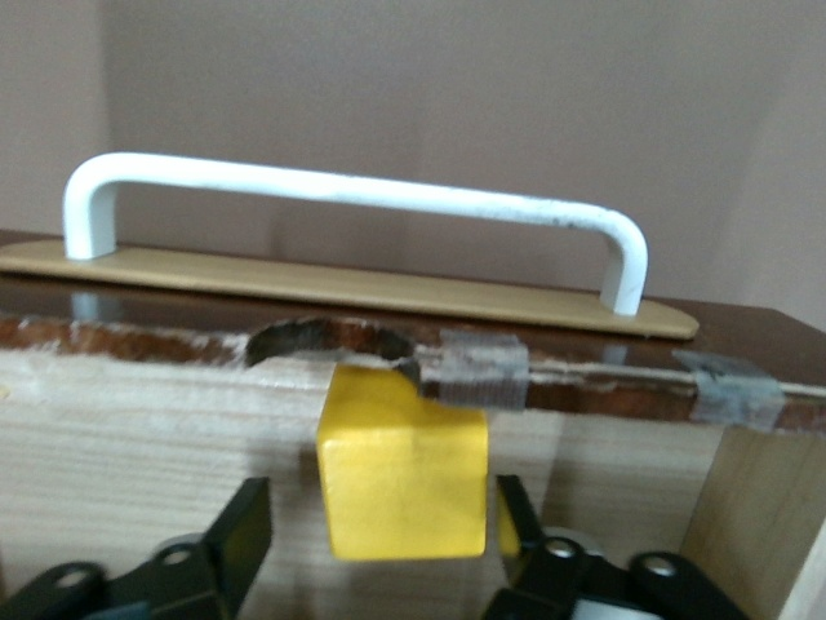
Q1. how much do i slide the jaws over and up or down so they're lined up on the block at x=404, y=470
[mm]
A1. Jog 7 millimetres right and 16 millimetres up.

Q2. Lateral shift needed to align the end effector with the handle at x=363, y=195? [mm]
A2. Roughly 3 millimetres left for the handle at x=363, y=195.

